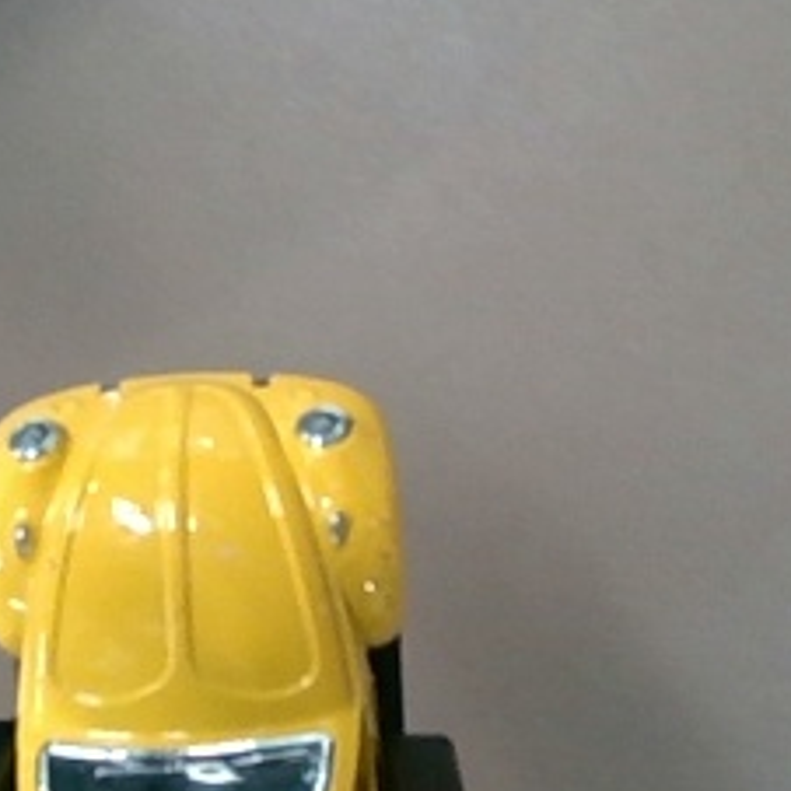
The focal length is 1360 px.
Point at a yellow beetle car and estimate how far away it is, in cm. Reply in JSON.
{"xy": [190, 572], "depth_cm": 14.2}
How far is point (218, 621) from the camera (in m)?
0.14
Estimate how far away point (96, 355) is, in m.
0.40
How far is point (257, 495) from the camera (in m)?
0.14
